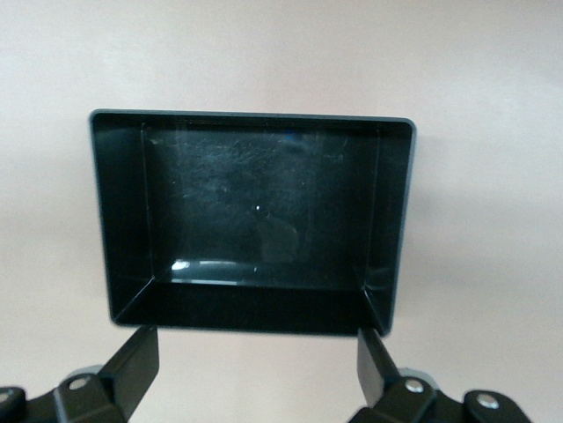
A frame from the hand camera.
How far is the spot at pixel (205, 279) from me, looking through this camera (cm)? Approximately 44.7 cm.
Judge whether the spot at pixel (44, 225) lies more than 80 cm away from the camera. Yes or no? no
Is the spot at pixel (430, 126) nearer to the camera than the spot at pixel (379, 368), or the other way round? The spot at pixel (379, 368) is closer.
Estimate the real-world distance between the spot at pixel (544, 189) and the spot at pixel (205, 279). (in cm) 45.0 cm
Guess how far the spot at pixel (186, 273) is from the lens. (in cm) Estimated at 44.5 cm.
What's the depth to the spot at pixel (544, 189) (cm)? Estimated at 42.9 cm.
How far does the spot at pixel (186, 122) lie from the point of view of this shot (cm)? Roughly 38.5 cm.
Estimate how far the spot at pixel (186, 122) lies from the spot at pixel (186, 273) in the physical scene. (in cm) Somewhere around 19.3 cm.
